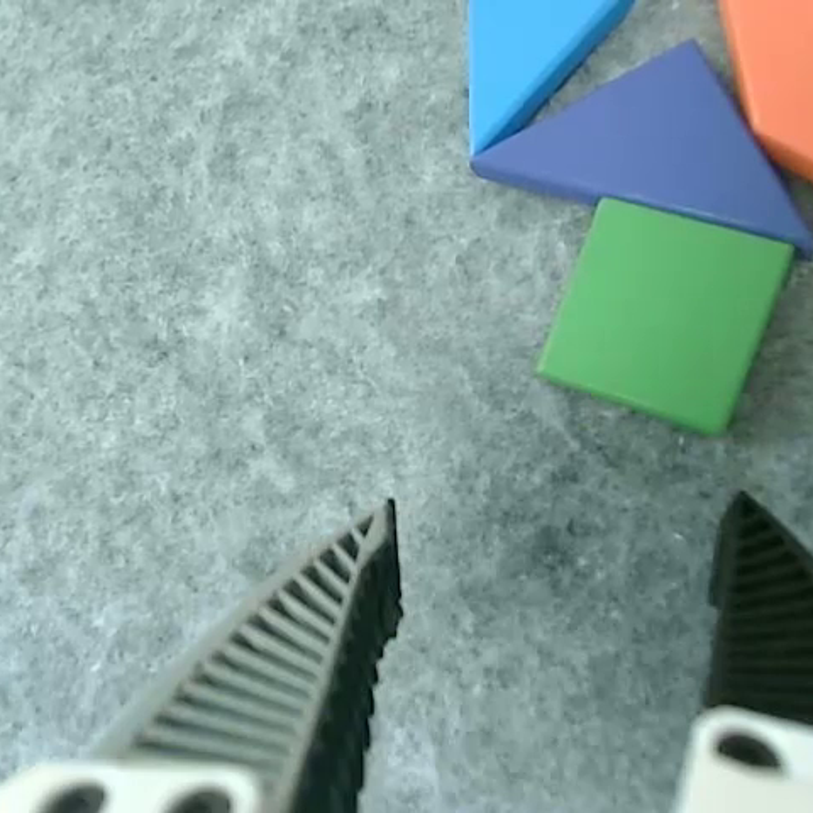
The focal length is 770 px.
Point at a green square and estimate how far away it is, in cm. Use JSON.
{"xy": [666, 305], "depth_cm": 12.2}
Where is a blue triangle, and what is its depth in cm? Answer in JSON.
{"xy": [659, 139], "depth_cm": 12.6}
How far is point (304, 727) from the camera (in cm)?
8.0
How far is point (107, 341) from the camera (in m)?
0.162
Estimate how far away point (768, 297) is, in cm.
11.8
